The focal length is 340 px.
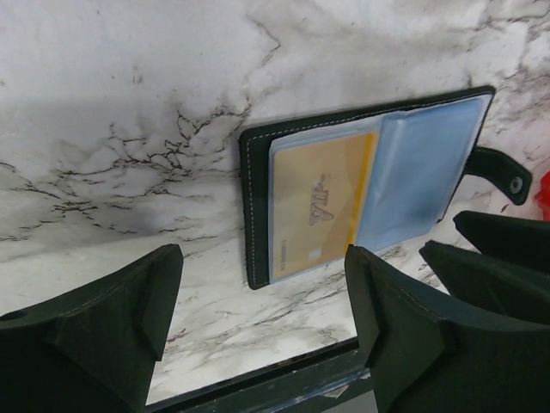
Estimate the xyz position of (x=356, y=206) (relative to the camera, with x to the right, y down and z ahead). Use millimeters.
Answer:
(45, -3, 194)

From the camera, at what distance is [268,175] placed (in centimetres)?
15.5

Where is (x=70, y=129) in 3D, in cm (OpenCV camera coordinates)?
(-7.3, -2.9, 11.8)

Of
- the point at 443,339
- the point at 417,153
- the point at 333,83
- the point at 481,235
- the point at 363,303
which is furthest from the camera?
the point at 481,235

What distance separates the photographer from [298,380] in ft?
1.108

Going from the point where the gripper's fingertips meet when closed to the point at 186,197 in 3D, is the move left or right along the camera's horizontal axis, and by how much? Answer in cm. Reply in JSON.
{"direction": "left", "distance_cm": 3.5}

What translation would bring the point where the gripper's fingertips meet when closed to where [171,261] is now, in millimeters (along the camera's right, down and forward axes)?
(-36, 2, -15)

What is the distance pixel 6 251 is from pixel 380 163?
176mm

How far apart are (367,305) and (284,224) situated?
2.75 inches

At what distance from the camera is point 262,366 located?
0.286 m

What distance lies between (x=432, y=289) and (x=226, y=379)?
0.747 ft

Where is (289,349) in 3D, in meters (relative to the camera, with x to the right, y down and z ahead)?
(0.010, 0.119, 0.287)

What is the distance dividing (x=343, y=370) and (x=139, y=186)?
0.324 meters

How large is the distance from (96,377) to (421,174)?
0.615 feet

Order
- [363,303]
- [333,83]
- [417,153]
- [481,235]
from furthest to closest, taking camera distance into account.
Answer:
[481,235] > [417,153] > [333,83] > [363,303]

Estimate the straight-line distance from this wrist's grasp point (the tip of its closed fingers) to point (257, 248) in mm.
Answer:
34

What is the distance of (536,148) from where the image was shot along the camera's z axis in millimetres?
260

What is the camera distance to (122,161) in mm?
132

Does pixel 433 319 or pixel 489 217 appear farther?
pixel 489 217

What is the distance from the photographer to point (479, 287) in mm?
177

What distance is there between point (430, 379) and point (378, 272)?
0.041 meters

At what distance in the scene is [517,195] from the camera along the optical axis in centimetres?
20.0

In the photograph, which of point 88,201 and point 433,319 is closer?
point 433,319

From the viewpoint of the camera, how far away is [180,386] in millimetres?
249

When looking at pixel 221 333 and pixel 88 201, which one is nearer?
pixel 88 201

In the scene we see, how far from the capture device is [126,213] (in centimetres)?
14.6

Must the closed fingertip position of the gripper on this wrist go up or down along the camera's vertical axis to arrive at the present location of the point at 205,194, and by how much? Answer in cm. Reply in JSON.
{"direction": "up", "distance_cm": 2.6}
